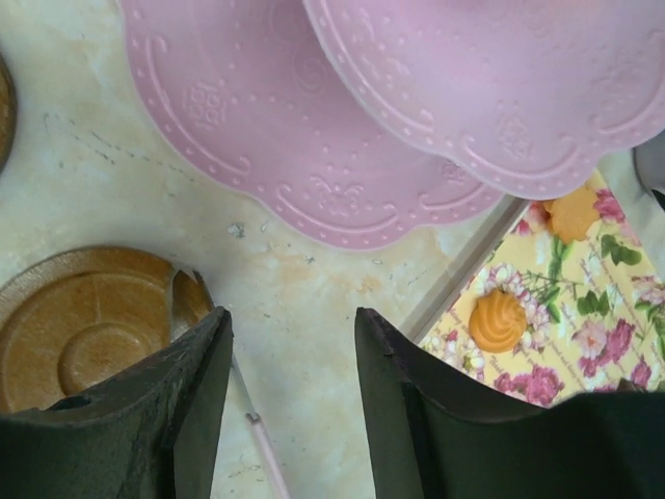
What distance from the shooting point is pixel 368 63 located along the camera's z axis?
12.6 cm

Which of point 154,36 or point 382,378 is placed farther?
point 154,36

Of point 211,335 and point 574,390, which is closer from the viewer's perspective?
point 211,335

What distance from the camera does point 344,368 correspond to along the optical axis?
10.27 inches

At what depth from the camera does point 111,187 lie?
200 mm

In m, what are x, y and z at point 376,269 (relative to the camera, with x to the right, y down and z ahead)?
(0.025, 0.012, 0.265)

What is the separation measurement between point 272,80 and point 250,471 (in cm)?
20.7

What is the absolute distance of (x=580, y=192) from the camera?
0.307 m

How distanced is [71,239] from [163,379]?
144 mm

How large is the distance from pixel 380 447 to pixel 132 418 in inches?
2.72

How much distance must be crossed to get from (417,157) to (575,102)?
100mm

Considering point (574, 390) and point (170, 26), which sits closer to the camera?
point (170, 26)

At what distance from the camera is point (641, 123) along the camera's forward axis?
18.0cm

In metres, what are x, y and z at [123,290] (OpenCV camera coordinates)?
(-0.094, 0.018, 0.197)

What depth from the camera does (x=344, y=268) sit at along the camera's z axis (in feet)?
0.838

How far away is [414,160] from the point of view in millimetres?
264

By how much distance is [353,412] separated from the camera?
26.6cm

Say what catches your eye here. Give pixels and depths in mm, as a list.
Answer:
- thin pink-handled utensil [267, 456]: 244 mm
- brown disc [79, 322]: 191 mm
